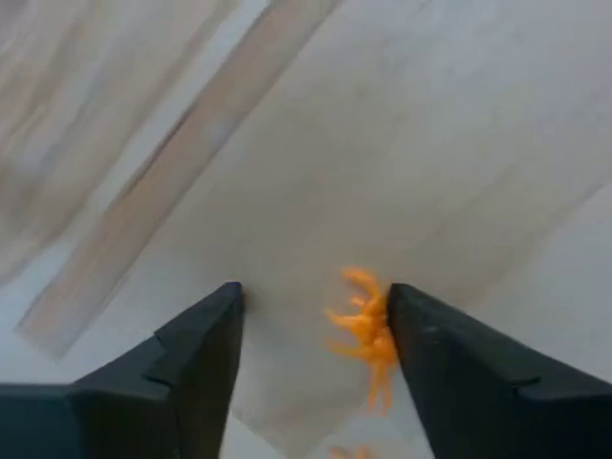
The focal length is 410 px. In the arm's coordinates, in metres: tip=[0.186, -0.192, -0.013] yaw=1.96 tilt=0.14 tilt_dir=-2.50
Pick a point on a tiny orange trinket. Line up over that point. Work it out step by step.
Tiny orange trinket: at (366, 334)
Where the gripper would land: (323, 304)
Error right in the image ≈ 0.011 m
Error up in the image ≈ -0.008 m
Image right, in the arm's axes = (cos(yaw), sin(yaw)) = (cos(1.96), sin(1.96)) = (-0.379, 0.925)
Image up, in the arm's axes = (-sin(yaw), cos(yaw)) = (-0.925, -0.379)
Move = error right × image right + error up × image up = 0.011 × (-0.379, 0.925) + (-0.008) × (-0.925, -0.379) = (0.003, 0.013) m
Target = tip + move = (0.186, -0.192) + (0.003, 0.013) = (0.189, -0.179) m
Distance to move = √(0.003² + 0.013²) = 0.013 m
Lined up before moving (within 0.02 m)? 0.013 < 0.02, so yes
